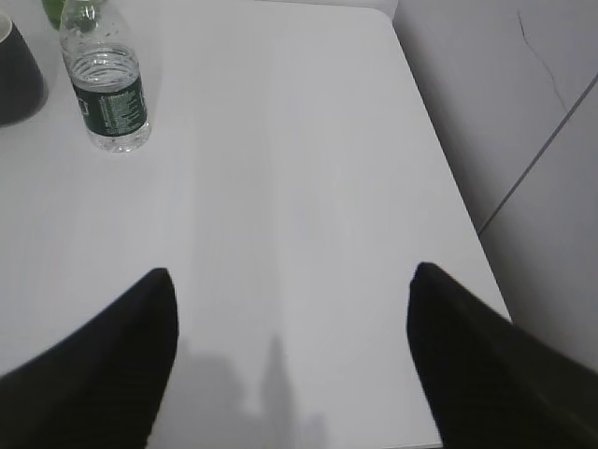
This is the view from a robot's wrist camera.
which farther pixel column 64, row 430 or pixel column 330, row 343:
pixel column 330, row 343
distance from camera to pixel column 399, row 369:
351 millimeters
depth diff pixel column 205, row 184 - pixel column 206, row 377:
108 millimeters
